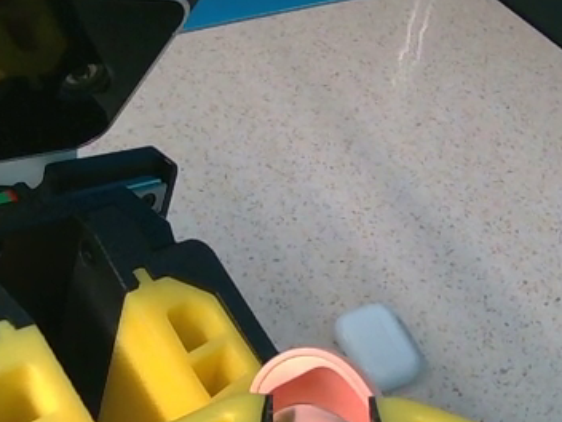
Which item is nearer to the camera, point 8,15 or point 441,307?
point 8,15

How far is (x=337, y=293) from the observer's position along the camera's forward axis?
456 millimetres

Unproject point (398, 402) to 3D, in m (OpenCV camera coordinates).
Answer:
(0.016, 0.026, 0.086)

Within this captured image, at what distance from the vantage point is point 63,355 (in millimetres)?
151

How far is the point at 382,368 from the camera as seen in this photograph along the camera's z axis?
0.40 meters

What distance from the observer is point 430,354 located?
0.43 meters

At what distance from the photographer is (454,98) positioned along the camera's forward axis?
2.060 feet

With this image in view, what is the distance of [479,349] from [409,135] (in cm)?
22.6

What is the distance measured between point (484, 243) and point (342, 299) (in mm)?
134

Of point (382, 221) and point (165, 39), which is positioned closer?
point (165, 39)

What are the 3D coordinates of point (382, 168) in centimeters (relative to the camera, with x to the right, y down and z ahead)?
(9.0, -3.8, 54.9)

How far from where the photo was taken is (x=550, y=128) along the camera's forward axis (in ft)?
1.99

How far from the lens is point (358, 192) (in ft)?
1.73

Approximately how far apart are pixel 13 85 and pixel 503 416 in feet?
1.28

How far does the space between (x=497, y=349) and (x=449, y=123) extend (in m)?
0.25

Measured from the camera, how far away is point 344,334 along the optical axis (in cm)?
41.7

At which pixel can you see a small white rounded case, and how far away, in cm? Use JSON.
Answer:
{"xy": [379, 346], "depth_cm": 40.9}

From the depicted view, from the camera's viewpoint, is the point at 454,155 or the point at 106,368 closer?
the point at 106,368
